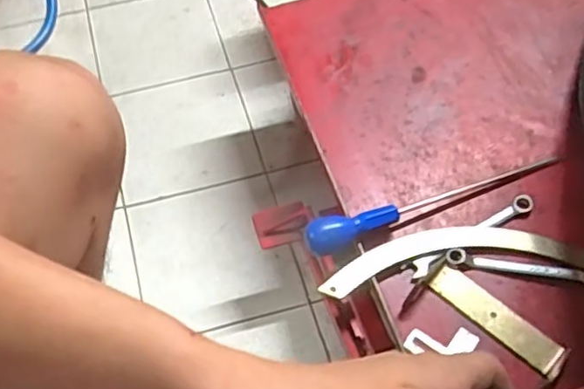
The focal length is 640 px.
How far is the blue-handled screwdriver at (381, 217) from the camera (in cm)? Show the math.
Edge pixels: (304, 227), (556, 163)
True size across the line of sight: about 25.4 cm
Apparent size = sqrt((556 - 304)^2 + (227 - 163)^2) = 260 px
Depth = focal length * true size / apparent size = 640 * 25.4 / 260 = 62.5 cm
